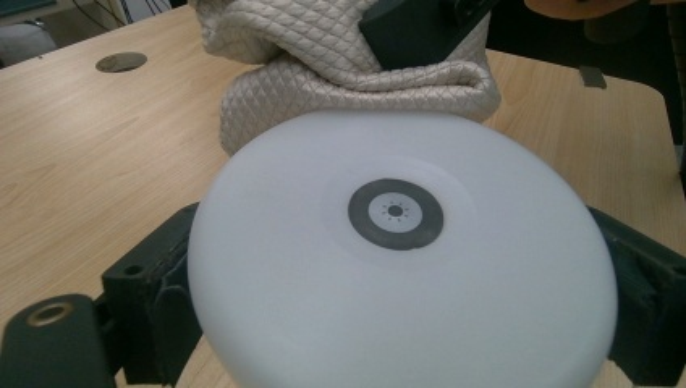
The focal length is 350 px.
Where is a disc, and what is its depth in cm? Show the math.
Position in the image: (402, 264)
Edges: (190, 249), (605, 249)
Span in the image = 605 − 190 = 415 px
True span ≈ 7.3 cm
Distance from the camera = focal length × true span ÷ span in the image = 350 × 7.3 ÷ 415 = 6.2 cm
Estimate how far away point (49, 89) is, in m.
0.328
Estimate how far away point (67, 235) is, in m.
0.212
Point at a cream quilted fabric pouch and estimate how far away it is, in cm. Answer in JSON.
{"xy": [296, 36], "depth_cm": 8.9}
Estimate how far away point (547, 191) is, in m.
0.070
